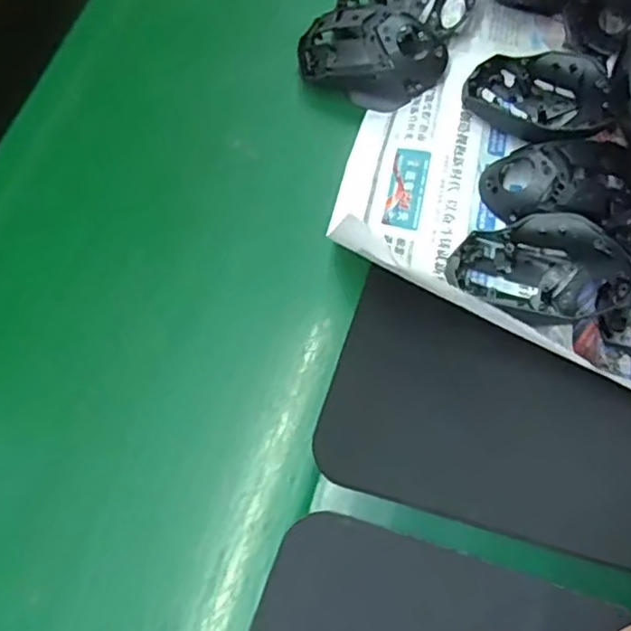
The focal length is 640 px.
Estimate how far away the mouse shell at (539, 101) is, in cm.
47.8
